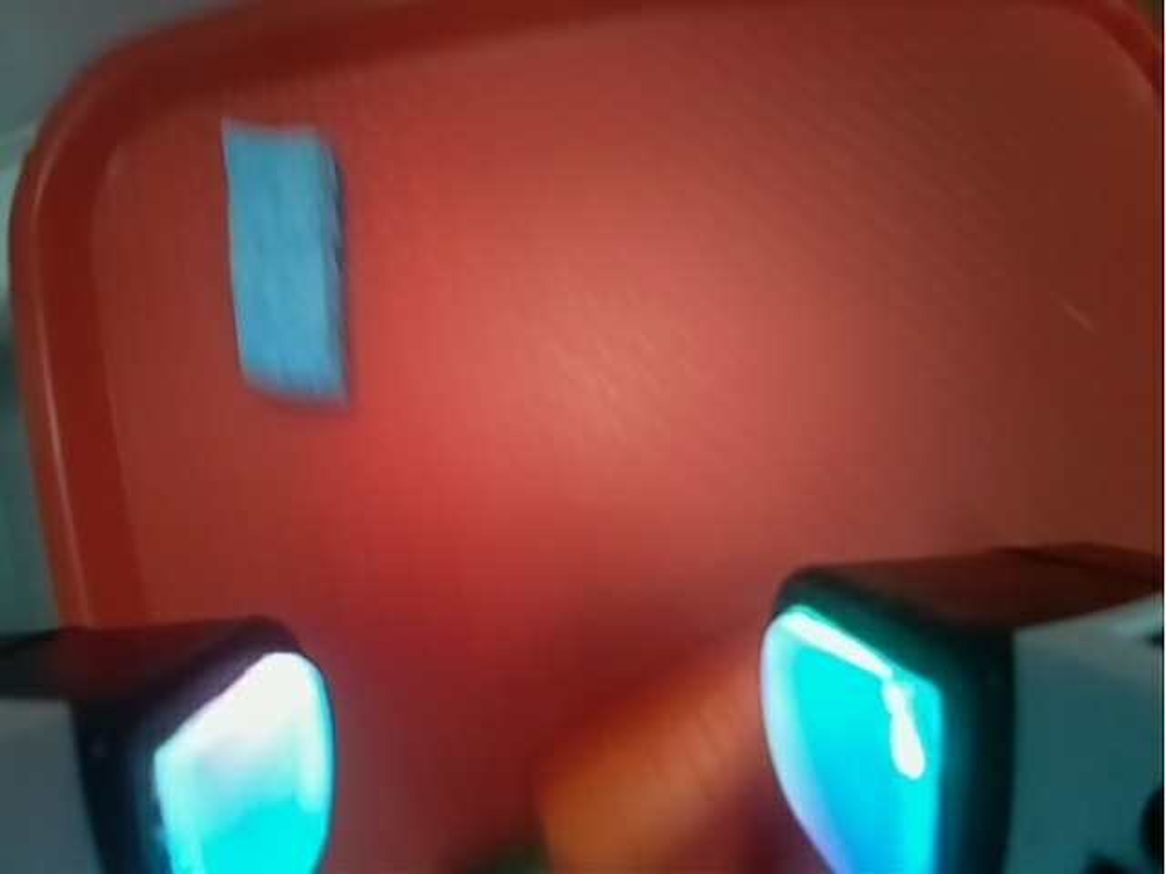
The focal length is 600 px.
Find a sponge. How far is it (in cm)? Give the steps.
Pixel: (281, 172)
Edge pixels: (279, 130), (295, 399)
Apparent span = sqrt((295 - 279)^2 + (399 - 130)^2) = 269 px
Actual span: about 7.8 cm
Depth = focal length * actual span / apparent span = 600 * 7.8 / 269 = 17.4 cm
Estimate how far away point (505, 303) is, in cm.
17.0
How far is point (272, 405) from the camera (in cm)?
16.8
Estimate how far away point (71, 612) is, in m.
0.15
